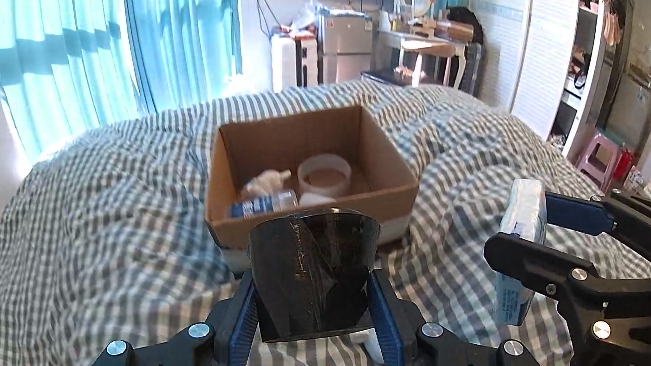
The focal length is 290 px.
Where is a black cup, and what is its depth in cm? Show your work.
Position in the image: (314, 274)
Opposite edges: (311, 210), (322, 337)
Span in the image = sqrt((322 - 311)^2 + (337 - 210)^2) = 127 px
Real span ≈ 4.6 cm
Depth = focal length * real span / span in the image = 290 * 4.6 / 127 = 10.5 cm
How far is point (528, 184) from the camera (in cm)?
12.5
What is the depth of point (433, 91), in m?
0.777
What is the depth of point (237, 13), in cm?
183.7
